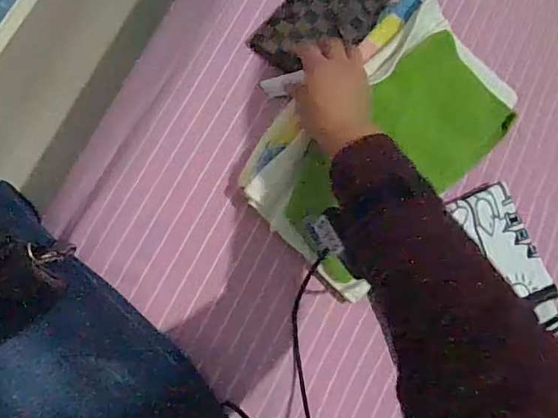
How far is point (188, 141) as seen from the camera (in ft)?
1.705

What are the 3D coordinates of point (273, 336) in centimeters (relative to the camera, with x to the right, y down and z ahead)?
(-1.1, 14.4, 53.0)

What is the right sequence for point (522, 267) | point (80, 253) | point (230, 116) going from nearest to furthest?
point (80, 253) → point (230, 116) → point (522, 267)

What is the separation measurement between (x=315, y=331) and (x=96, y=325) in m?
0.257

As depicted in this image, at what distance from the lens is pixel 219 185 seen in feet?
1.710

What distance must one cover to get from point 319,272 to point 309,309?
0.148ft

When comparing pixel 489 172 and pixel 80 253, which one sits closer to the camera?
pixel 80 253

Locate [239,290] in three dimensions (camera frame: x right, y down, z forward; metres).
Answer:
(-0.048, 0.092, 0.519)

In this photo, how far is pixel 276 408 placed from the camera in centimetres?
52.1

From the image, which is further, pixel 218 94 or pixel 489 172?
pixel 489 172

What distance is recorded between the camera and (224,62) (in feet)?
1.777

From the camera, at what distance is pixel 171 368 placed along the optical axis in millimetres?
424

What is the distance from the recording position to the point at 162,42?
0.590 m

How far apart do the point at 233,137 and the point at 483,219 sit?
315 mm

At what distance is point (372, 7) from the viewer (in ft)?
1.885

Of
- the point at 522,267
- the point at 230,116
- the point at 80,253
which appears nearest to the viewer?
the point at 80,253

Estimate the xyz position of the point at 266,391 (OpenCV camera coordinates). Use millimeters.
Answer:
(-18, 202, 519)

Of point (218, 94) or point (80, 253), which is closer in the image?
point (80, 253)

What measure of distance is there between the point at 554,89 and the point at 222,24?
1.460 feet

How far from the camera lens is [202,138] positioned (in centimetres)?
52.2

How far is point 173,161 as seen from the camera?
1.686 ft

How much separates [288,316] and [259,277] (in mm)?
56

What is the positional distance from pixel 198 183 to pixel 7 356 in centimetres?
26.8
